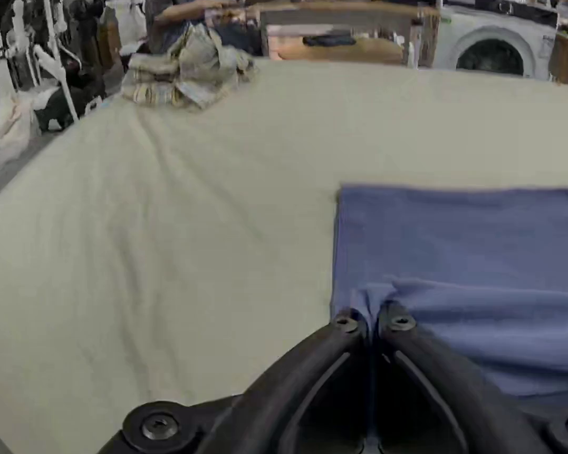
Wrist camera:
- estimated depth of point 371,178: 40.4 centimetres
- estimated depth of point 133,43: 290.1 centimetres
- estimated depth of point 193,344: 27.6 centimetres
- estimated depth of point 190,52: 64.3 centimetres
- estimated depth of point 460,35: 93.2 centimetres
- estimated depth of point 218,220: 38.3 centimetres
